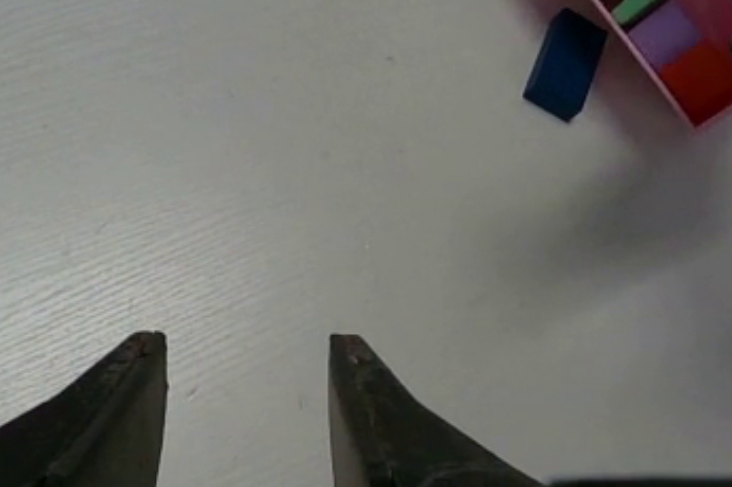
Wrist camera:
In the camera image, does the lilac block at pixel (667, 32) fail to be on the gripper's left?
1) yes
2) no
1) yes
Because of the lilac block at pixel (667, 32), which side of the frame is the risky lane, right or left?
1) right
2) left
1) right
